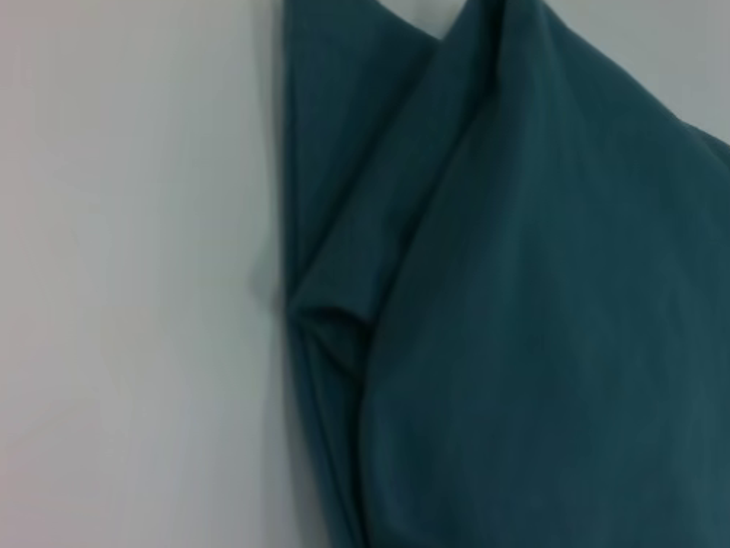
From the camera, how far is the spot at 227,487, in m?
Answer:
Approximately 0.199 m.
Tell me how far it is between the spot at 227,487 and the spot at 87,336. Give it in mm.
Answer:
Approximately 46 mm.
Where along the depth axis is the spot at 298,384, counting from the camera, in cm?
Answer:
Approximately 21.9 cm.
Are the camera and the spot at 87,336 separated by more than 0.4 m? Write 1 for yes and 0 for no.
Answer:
0
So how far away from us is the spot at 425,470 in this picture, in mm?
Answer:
Approximately 222 mm.
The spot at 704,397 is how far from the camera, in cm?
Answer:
Approximately 31.7 cm.
